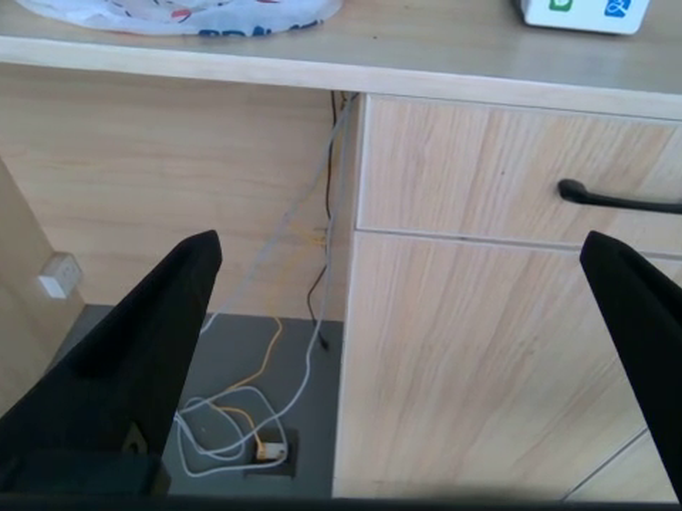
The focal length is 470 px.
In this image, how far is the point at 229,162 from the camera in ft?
3.19

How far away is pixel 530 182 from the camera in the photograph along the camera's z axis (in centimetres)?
34.4

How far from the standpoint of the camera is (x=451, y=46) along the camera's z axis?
1.087 feet

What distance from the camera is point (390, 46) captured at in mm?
326

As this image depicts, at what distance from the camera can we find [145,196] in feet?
3.49

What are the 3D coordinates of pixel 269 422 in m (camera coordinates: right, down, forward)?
(-0.168, 0.403, 1.137)

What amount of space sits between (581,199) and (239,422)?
3.300 ft

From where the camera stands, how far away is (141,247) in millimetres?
1180

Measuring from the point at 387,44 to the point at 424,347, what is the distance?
318 millimetres

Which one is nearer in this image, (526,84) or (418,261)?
(526,84)

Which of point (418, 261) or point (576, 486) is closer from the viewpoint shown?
point (418, 261)

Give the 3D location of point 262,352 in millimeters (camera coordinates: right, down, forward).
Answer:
(-202, 259, 1252)

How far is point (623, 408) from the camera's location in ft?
1.91

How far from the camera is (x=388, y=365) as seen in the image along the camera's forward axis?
21.67 inches

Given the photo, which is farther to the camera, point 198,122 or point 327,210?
point 327,210

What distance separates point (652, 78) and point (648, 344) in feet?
0.97

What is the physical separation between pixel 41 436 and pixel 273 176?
3.069 ft

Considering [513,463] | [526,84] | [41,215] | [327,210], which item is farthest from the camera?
[41,215]

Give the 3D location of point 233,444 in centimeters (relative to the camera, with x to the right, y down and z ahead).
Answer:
(-24.3, 44.0, 109.7)

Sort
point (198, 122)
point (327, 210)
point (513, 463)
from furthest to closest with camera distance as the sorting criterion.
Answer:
1. point (327, 210)
2. point (198, 122)
3. point (513, 463)

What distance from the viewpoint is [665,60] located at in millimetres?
333

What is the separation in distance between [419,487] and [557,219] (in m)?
0.67

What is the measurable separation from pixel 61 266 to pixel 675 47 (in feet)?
4.13
